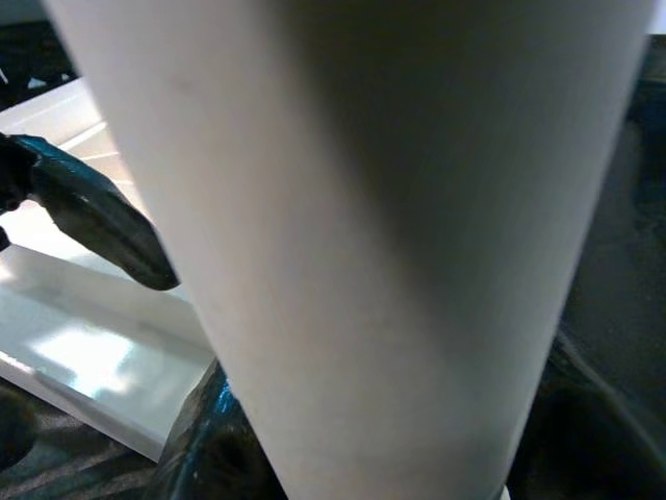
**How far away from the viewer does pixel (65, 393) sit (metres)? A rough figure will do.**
It's about 0.16 m away.

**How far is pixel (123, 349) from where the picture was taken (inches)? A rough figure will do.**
Depth: 8 in.

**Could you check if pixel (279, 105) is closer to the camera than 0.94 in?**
Nope.

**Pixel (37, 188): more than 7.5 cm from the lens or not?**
Yep.

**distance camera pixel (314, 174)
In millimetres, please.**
I'd say 44 mm.

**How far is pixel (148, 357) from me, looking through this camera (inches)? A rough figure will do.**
Looks like 7 in.

